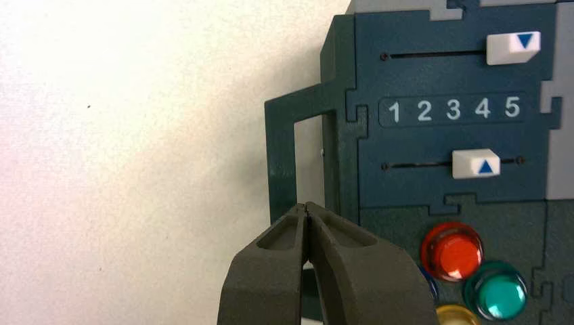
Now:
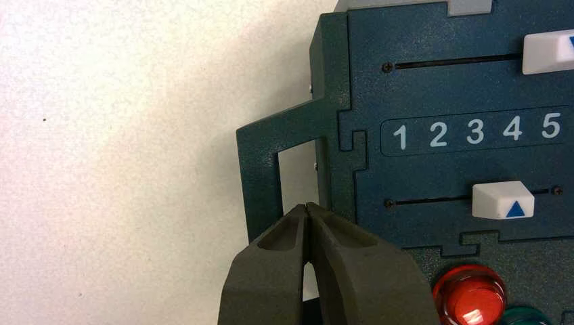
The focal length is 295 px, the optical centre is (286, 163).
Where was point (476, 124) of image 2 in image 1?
[454, 103]
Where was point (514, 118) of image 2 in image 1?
[483, 99]
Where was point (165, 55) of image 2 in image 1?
[198, 56]
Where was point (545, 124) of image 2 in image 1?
[508, 106]
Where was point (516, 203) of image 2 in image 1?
[485, 162]
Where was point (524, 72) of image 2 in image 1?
[488, 63]
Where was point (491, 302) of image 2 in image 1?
[471, 256]
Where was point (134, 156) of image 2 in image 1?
[162, 141]
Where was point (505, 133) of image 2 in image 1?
[477, 111]
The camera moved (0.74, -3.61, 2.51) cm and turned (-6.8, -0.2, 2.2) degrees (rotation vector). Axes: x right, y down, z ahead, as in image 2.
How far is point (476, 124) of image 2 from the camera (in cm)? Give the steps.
In image 1: (454, 103)
Lens distortion: small
With the camera's turn undone = (454, 103) rotated by (6.8, 0.2, -2.2) degrees = (458, 59)
Disparity in y = 59 - 124 = -65 px
Pixels from centre = 59 - 163 = -104 px
Depth = (focal length · move down - pixels from centre · move ahead) / disparity = (295 · (-3.61) - (-104) · 2.51) / (-65) = (-1064.95 - (-261.04)) / (-65) = -803.91 / (-65) = 12.4 cm
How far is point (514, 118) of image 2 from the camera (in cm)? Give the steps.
In image 1: (483, 99)
Lens distortion: small
With the camera's turn undone = (483, 99) rotated by (6.8, 0.2, -2.2) degrees = (488, 53)
Disparity in y = 53 - 118 = -65 px
Pixels from centre = 53 - 163 = -110 px
Depth = (focal length · move down - pixels from centre · move ahead) / disparity = (295 · (-3.61) - (-110) · 2.51) / (-65) = (-1064.95 - (-276.1)) / (-65) = -788.85 / (-65) = 12.1 cm
